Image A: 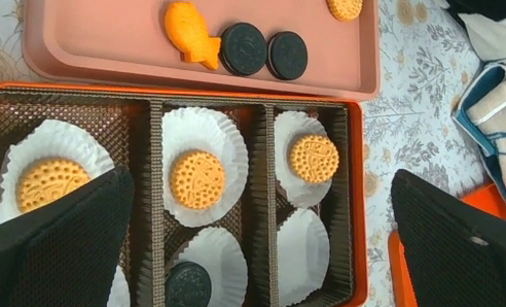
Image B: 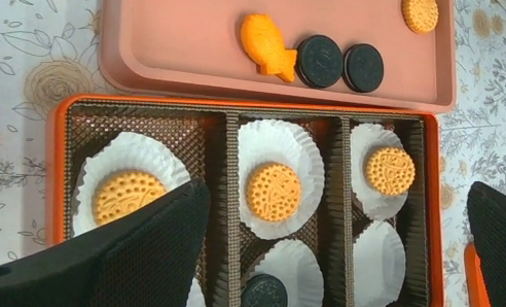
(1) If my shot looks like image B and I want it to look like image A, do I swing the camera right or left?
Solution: right
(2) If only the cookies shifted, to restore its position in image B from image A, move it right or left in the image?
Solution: right
